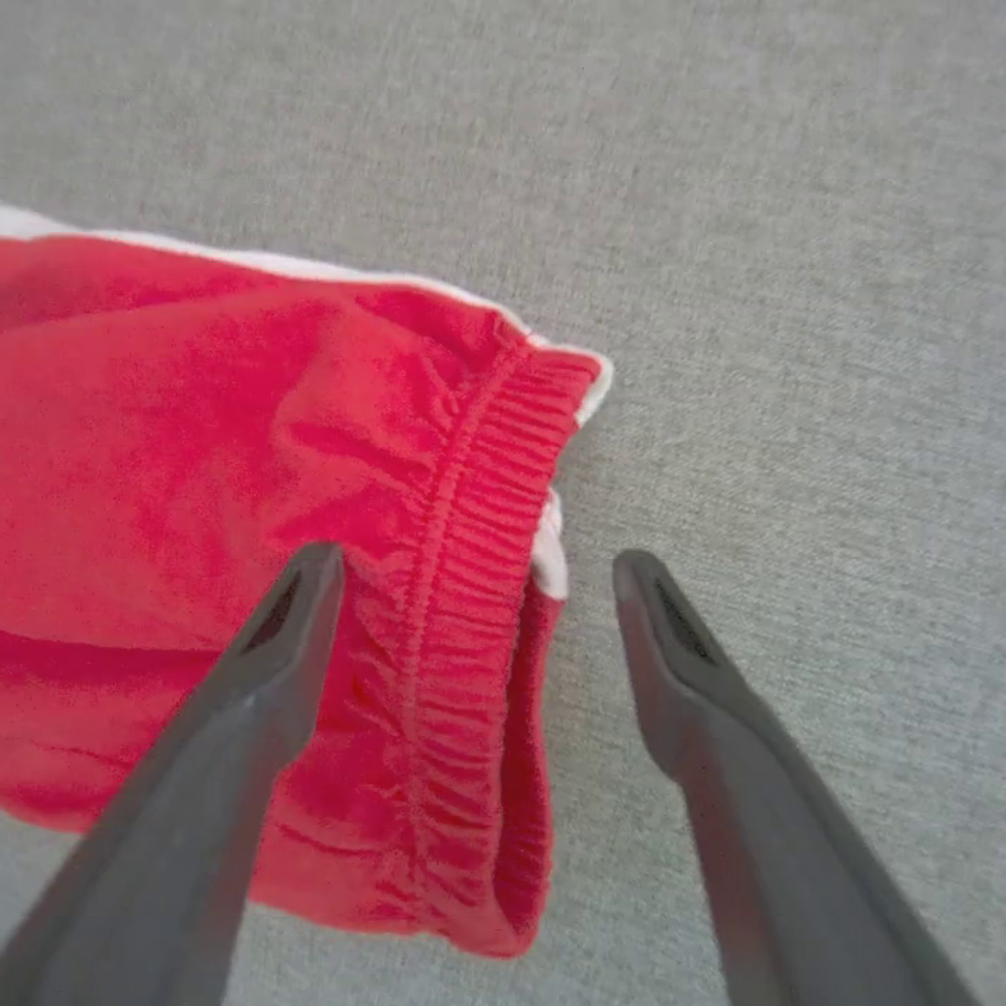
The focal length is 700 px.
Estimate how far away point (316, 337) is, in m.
0.125
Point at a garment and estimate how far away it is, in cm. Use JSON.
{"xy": [48, 460], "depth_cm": 13.8}
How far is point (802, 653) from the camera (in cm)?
13.2
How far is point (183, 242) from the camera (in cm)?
16.5
